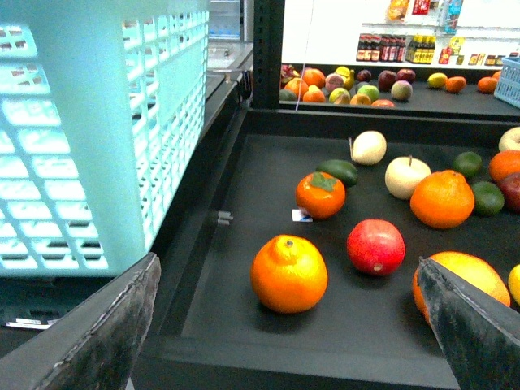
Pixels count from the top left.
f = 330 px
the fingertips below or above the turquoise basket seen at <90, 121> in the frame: below
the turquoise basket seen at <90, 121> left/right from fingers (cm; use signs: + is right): -10
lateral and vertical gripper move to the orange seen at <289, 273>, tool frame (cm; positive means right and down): (+3, +21)
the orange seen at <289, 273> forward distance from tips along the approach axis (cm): 22
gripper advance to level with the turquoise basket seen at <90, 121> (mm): 93
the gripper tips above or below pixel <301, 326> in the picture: above
